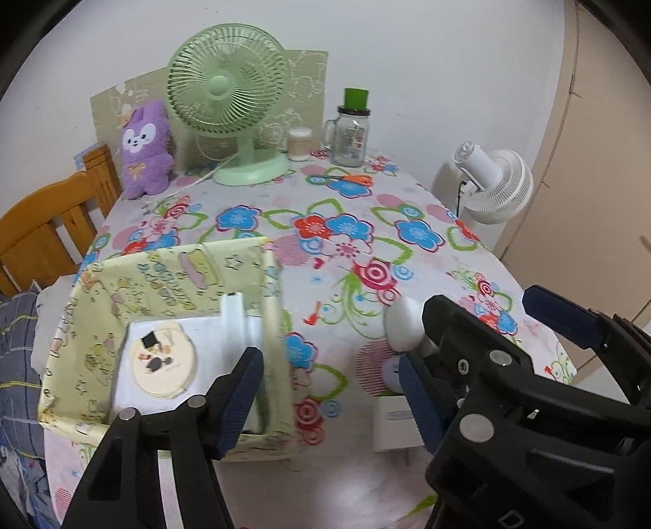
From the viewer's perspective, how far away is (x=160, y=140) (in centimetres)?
41.6

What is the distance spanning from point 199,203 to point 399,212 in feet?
1.187

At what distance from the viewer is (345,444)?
170mm

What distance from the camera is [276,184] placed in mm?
477

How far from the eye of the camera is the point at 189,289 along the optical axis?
211 mm

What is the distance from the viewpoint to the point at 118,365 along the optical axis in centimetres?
18.3

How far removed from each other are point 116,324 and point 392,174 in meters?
0.583

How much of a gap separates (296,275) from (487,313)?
248mm

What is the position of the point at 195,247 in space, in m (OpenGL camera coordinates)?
(-0.107, 0.016, -0.190)

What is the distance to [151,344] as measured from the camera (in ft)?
0.660

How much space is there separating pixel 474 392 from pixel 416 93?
0.796m

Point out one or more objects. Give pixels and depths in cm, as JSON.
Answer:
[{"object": "white bar", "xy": [236, 324], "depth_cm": 19.7}, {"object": "tablecloth", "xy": [343, 286], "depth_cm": 29.4}, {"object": "yellow box", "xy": [161, 278], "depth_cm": 19.6}, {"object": "round cream case", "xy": [163, 365], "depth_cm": 18.8}]

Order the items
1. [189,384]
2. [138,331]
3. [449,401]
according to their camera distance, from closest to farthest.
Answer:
[449,401], [189,384], [138,331]

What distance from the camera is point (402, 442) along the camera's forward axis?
0.496ft

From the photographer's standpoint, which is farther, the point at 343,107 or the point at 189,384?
the point at 343,107

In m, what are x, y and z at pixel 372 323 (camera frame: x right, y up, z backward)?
(0.050, -0.062, -0.260)

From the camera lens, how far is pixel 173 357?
0.641ft

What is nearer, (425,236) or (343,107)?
(425,236)
